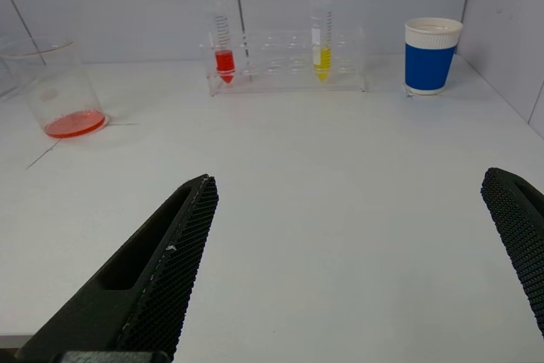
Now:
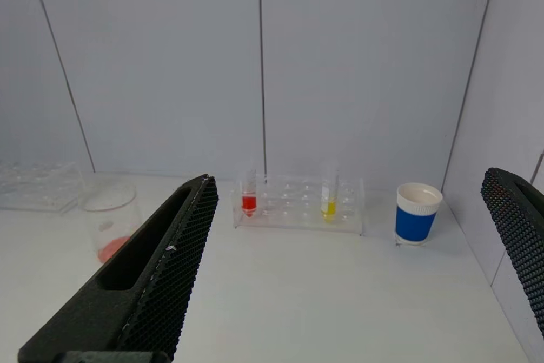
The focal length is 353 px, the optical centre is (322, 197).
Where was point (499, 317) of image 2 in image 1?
[543, 149]
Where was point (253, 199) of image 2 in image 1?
[229, 57]
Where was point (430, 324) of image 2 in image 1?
[458, 160]
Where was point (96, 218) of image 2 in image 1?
[20, 62]
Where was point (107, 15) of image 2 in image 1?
out of view
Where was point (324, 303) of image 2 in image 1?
[324, 151]
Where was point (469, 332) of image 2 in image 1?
[507, 165]
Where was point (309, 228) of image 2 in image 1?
[301, 89]
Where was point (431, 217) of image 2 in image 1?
[450, 52]
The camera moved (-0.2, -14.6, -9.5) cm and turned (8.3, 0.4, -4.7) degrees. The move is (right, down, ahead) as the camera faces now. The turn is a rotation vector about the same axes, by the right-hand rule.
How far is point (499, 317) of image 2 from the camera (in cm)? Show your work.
In image 1: (543, 149)
Lens distortion: small
Without the rotation = (543, 149) rotated by (-8.3, -0.4, 4.7) degrees = (539, 218)
Parallax in y = 218 − 317 = -99 px
Pixels from centre = 218 − 197 = 21 px
Depth = (focal length × move down − pixels from centre × move ahead) ÷ parallax = (353 × (-14.6) − 21 × (-9.5)) ÷ (-99) = (-5153.8 − (-199.5)) ÷ (-99) = -4954.3 ÷ (-99) = 50.0 cm
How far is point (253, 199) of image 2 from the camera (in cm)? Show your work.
In image 1: (229, 57)
Lens distortion: small
Without the rotation = (229, 57) rotated by (-8.3, -0.4, 4.7) degrees = (240, 106)
Parallax in y = 106 − 199 = -93 px
Pixels from centre = 106 − 197 = -91 px
Depth = (focal length × move down − pixels from centre × move ahead) ÷ parallax = (353 × (-14.6) − (-91) × (-9.5)) ÷ (-93) = (-5153.8 − 864.5) ÷ (-93) = -6018.3 ÷ (-93) = 64.7 cm
